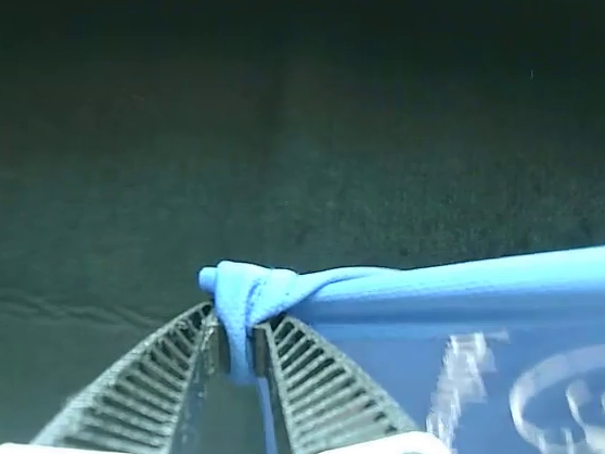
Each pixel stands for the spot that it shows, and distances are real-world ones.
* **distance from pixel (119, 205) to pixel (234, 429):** 14.6 centimetres.
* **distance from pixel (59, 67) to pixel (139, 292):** 16.1 centimetres.
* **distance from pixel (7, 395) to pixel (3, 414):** 1.0 centimetres.
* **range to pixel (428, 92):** 30.4 centimetres.
